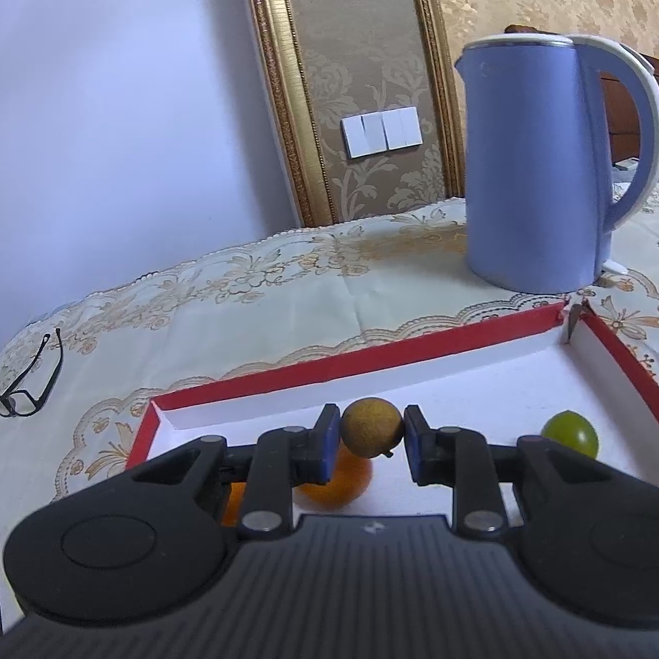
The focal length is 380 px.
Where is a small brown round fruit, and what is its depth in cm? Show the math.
Pixel: (371, 429)
Edge pixels: (372, 397), (372, 457)
Apparent span = 457 - 397 = 60 px
Real span ~ 2.2 cm
Distance = focal length * real span / apparent span = 380 * 2.2 / 60 = 13.9 cm
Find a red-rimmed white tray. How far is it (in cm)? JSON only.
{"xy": [495, 376], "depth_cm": 24.4}
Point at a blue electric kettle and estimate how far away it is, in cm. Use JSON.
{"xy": [543, 216], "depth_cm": 28.5}
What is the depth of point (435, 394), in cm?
24.2
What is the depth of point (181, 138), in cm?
67.3
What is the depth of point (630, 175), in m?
0.820
